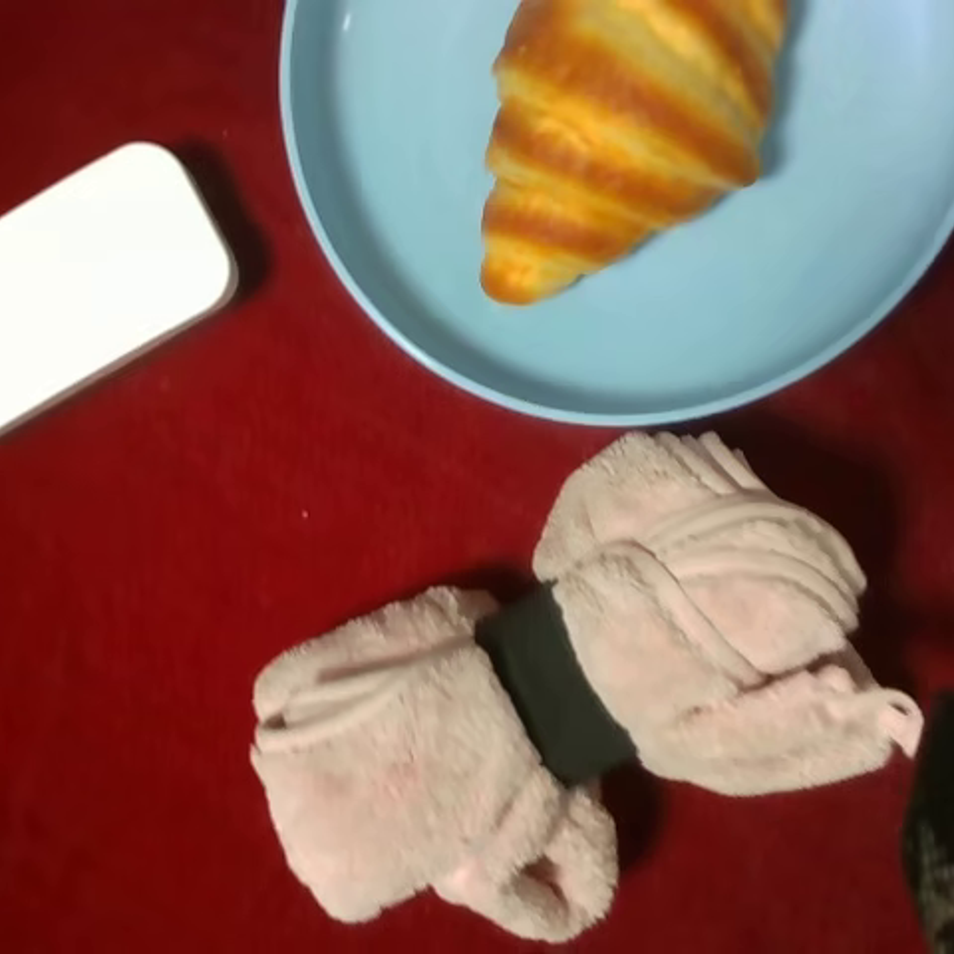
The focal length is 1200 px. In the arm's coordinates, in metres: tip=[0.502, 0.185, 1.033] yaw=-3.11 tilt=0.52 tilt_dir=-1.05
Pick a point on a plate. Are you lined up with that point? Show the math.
Plate: pixel (762, 289)
Spot straight below the gripper: (592, 626)
Gap right in the image ~ 0.051 m
Gap up in the image ~ 0.104 m
Image right, in the arm's axes = (cos(yaw), sin(yaw)) = (cos(-3.11), sin(-3.11)) = (-1.000, -0.032)
Image up, in the arm's axes = (-sin(yaw), cos(yaw)) = (0.032, -1.000)
Move = gap right * image right + gap up * image up = 0.051 * (-1.000, -0.032) + 0.104 * (0.032, -1.000) = (-0.048, -0.106) m
Target = tip + move = (0.502, 0.185) + (-0.048, -0.106) = (0.454, 0.079) m
Length of the move = sqrt((-0.048)**2 + (-0.106)**2) = 0.116 m
Lined up (within 0.02 m)? 0.116 >= 0.02, so no
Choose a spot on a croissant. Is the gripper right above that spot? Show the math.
Croissant: pixel (633, 100)
Spot straight below the gripper: (592, 626)
Gap right in the image ~ 0.016 m
Gap up in the image ~ 0.146 m
Image right, in the arm's axes = (cos(yaw), sin(yaw)) = (cos(-3.11), sin(-3.11)) = (-1.000, -0.032)
Image up, in the arm's axes = (-sin(yaw), cos(yaw)) = (0.032, -1.000)
Move = gap right * image right + gap up * image up = 0.016 * (-1.000, -0.032) + 0.146 * (0.032, -1.000) = (-0.011, -0.147) m
Target = tip + move = (0.502, 0.185) + (-0.011, -0.147) = (0.491, 0.038) m
Length of the move = sqrt((-0.011)**2 + (-0.147)**2) = 0.147 m
Lined up (within 0.02 m)? 0.147 >= 0.02, so no
